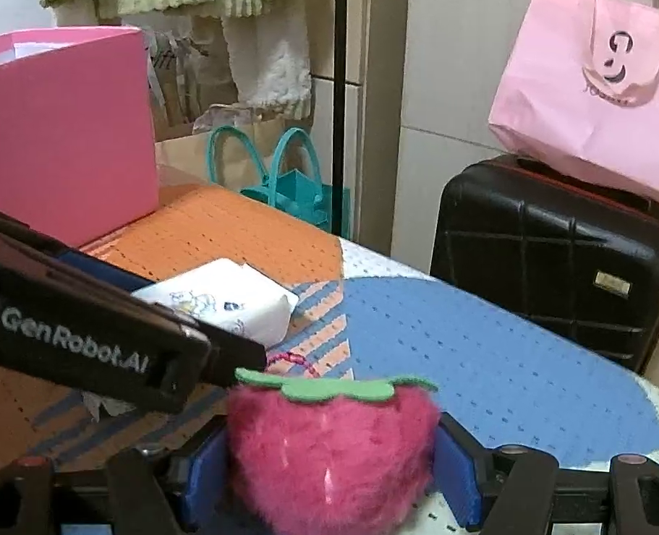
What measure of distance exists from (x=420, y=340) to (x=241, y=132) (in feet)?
3.195

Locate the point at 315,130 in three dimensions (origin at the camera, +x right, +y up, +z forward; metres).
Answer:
(-0.033, 0.336, 1.291)

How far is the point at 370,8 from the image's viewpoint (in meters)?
1.058

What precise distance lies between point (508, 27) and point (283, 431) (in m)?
0.850

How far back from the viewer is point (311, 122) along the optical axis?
4.224ft

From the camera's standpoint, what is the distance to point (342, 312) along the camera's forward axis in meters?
0.229

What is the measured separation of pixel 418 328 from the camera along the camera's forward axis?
221mm

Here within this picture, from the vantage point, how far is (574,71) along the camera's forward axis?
65.4 centimetres

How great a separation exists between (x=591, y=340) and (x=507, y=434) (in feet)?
1.859

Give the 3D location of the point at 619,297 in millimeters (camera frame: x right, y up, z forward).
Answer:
(369, -33, 616)

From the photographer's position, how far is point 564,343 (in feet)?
0.711

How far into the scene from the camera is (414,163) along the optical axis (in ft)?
3.311

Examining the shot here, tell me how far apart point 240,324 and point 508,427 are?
102mm

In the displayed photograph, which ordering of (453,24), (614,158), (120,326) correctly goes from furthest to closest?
1. (453,24)
2. (614,158)
3. (120,326)

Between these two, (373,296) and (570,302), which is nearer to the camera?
(373,296)

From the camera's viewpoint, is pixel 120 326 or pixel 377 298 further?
pixel 377 298

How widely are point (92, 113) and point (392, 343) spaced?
0.188m

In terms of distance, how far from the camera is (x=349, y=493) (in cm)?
10.8

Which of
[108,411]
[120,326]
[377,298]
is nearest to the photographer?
[120,326]

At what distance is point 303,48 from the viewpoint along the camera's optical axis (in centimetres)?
117.0

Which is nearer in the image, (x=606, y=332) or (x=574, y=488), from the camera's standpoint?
(x=574, y=488)

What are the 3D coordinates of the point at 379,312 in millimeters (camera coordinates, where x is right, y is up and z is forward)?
(21, -19, 230)
